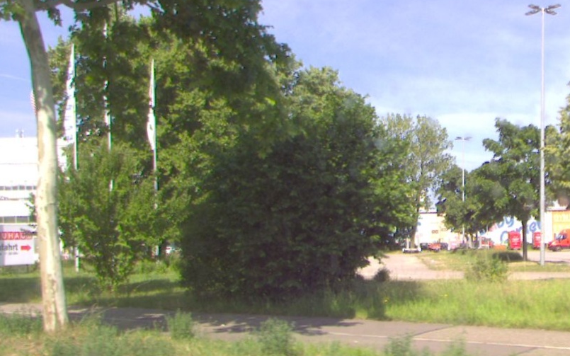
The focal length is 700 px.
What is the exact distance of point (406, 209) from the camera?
17867 mm

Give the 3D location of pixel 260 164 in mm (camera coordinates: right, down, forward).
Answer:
(-523, -294, 16945)

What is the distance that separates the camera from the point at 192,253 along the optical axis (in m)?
20.2

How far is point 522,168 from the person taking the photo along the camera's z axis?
1376 inches

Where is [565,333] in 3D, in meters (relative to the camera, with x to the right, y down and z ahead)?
(4.84, 2.58, 11.32)

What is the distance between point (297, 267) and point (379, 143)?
3869 millimetres

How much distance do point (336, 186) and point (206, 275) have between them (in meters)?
4.46

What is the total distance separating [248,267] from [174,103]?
41534 mm

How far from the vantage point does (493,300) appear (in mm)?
13515

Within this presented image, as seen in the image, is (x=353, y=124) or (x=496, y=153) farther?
(x=496, y=153)

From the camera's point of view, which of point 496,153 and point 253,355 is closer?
point 253,355

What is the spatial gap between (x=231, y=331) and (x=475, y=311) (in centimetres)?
473

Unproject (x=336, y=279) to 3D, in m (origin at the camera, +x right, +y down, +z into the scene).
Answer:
(1.32, 2.46, 17.81)

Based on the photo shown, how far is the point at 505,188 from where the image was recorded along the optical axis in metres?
36.1

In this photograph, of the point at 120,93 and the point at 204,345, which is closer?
the point at 204,345

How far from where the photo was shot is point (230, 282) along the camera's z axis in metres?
19.9

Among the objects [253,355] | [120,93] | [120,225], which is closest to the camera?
[253,355]

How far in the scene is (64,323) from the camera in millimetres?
11392

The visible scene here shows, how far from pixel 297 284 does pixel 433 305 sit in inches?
143

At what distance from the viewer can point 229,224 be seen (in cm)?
1821

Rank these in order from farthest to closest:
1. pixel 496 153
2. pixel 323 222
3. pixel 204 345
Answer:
pixel 496 153
pixel 323 222
pixel 204 345

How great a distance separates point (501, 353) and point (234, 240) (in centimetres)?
1093

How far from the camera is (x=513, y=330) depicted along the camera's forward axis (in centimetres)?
1191
